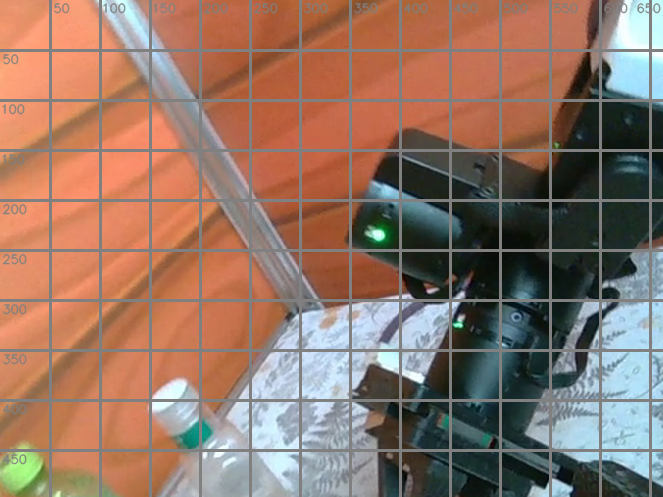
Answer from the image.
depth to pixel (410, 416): 28.2 centimeters
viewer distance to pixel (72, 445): 61.6 centimeters
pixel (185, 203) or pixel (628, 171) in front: pixel (628, 171)
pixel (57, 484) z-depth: 37.9 centimeters
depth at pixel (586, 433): 45.4 centimeters
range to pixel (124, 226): 72.4 centimeters
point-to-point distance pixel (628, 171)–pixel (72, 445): 59.9 centimeters
